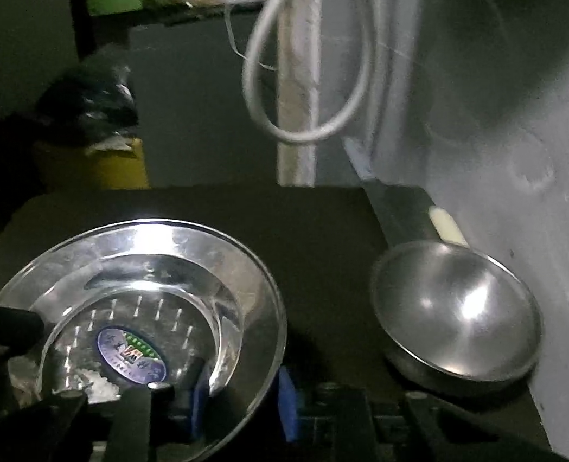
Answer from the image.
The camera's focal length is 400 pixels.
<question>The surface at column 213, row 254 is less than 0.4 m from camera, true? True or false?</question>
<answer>true</answer>
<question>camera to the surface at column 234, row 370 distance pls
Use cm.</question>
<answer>16.3 cm</answer>
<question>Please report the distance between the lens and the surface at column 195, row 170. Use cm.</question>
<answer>112.9 cm</answer>
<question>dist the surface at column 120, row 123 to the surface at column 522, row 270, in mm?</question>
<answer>1573 mm</answer>
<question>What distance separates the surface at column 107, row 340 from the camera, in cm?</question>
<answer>18.3 cm</answer>
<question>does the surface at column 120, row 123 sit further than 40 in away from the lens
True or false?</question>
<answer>true</answer>
